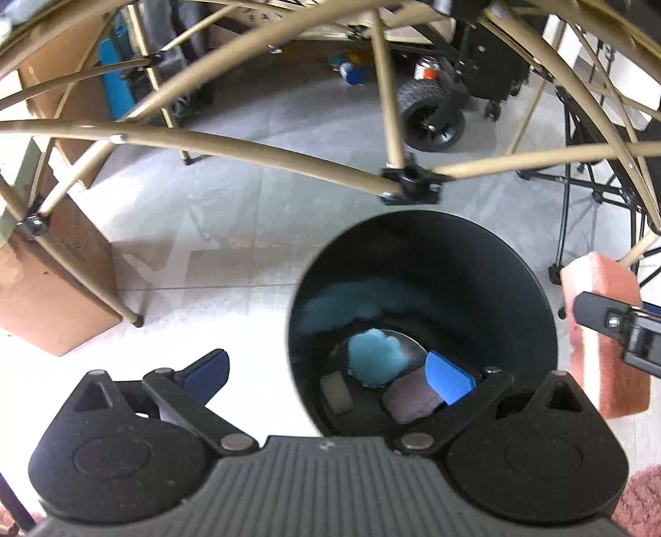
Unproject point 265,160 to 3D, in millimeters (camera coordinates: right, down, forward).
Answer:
(-41, -74, 187)

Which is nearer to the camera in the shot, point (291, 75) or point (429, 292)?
point (429, 292)

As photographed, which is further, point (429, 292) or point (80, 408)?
point (429, 292)

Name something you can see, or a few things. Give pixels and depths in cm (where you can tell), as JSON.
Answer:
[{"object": "black wheel", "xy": [432, 118], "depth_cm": 60.1}, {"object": "black trash bin", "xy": [533, 289], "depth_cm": 22.5}, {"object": "cardboard box", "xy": [46, 285]}]

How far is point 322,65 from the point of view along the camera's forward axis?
0.94 m

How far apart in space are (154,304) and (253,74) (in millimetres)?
876

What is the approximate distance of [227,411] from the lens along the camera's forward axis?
426 mm

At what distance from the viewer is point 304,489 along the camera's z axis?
4.6 centimetres

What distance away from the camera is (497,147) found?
72.8 centimetres

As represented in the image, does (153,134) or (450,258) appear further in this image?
(450,258)

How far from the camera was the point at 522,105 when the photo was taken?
0.88 metres

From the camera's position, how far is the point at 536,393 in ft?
0.23

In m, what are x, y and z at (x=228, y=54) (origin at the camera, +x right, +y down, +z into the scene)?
(-0.055, -0.121, 0.130)

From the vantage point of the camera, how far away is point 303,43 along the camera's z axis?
2.935ft

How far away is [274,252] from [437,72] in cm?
58.3

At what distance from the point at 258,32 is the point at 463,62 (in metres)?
0.59

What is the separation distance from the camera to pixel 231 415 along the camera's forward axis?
0.42 m

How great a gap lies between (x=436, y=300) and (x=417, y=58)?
0.78 meters
